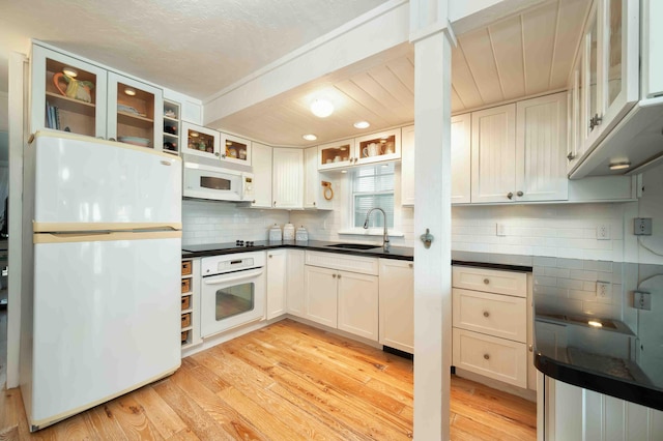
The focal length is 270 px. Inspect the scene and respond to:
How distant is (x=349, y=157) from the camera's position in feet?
9.74

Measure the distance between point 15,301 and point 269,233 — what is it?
2.17m

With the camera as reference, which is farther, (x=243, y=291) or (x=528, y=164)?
(x=243, y=291)

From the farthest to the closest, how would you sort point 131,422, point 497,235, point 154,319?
point 497,235 → point 154,319 → point 131,422

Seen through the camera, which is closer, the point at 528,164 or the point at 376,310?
the point at 528,164

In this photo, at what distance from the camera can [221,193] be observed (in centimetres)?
265

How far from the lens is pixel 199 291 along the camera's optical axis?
7.55ft

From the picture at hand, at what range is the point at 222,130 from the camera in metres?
2.74

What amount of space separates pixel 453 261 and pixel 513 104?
1.30 meters

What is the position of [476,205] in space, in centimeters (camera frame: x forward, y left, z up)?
(223, -121, 13)

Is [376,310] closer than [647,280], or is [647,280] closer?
[647,280]

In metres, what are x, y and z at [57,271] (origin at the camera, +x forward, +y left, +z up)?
(1.48, 1.52, -0.28)

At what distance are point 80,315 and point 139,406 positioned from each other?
0.69m

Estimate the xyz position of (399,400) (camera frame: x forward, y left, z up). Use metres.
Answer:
(1.77, -0.45, -1.19)

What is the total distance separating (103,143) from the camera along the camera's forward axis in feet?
5.33

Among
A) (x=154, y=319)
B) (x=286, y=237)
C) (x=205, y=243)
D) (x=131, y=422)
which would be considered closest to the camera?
(x=131, y=422)

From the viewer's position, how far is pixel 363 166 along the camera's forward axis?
288 centimetres

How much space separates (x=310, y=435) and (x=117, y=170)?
195 centimetres

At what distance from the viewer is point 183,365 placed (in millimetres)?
2162

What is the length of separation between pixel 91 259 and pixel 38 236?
0.26 metres

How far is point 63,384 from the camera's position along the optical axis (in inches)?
59.3

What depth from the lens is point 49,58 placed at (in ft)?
5.70

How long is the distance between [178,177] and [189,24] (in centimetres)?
98
